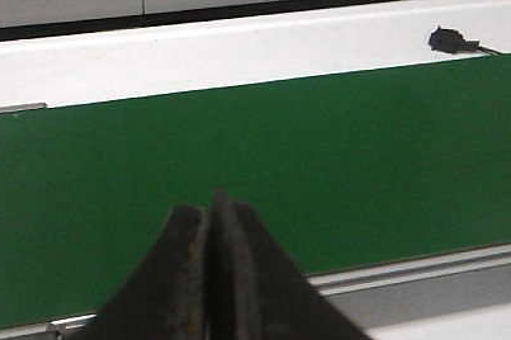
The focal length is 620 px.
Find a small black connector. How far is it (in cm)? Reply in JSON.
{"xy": [445, 41], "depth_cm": 56.6}
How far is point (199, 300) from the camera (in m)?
0.085
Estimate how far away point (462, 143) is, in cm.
38.9
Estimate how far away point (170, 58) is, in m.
0.552
